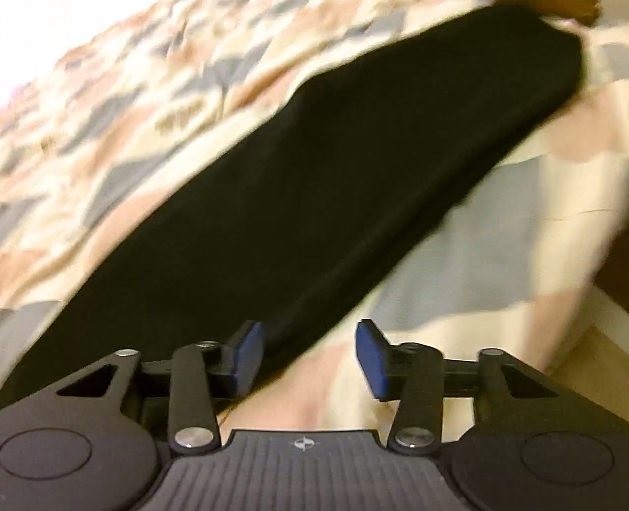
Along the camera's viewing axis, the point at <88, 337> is 28.3 centimetres out.
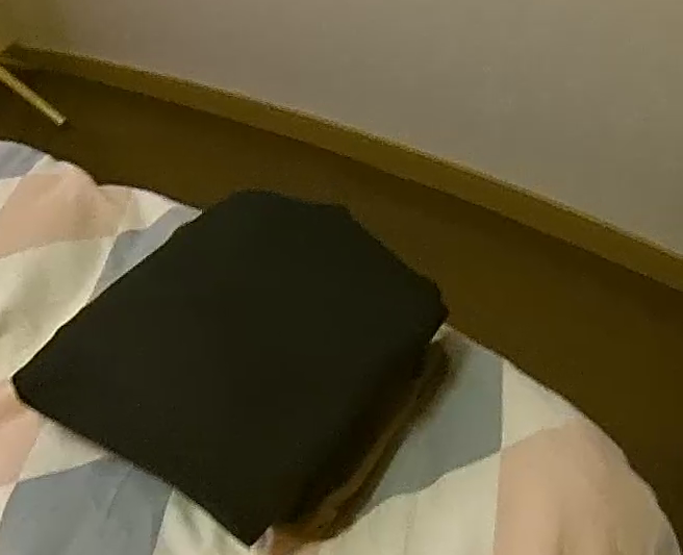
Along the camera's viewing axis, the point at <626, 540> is 46.3 centimetres out.
